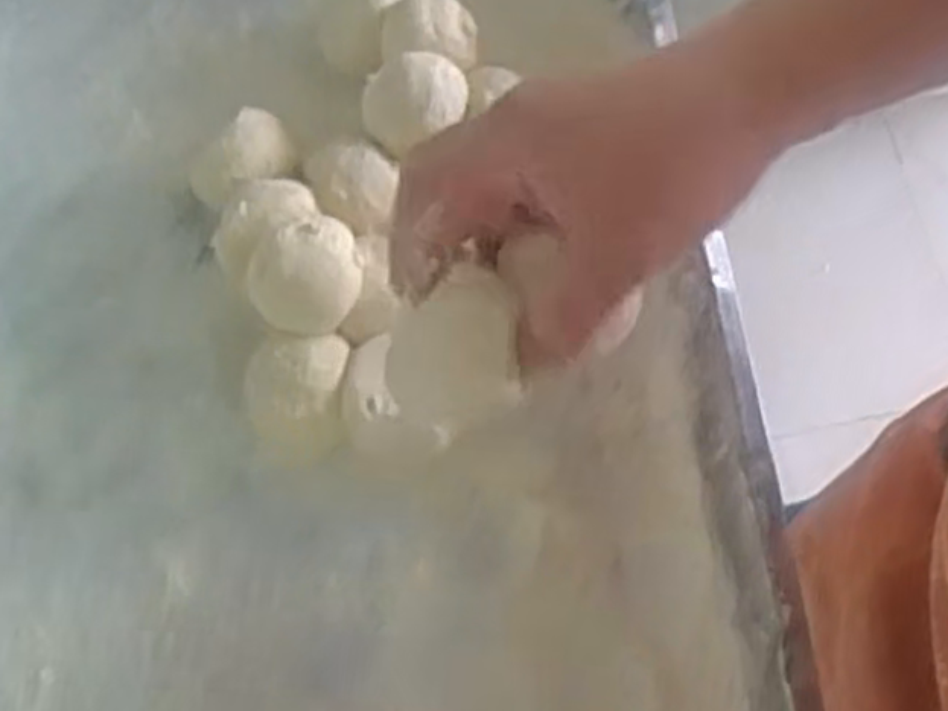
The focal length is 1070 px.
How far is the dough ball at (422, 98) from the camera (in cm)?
50.0
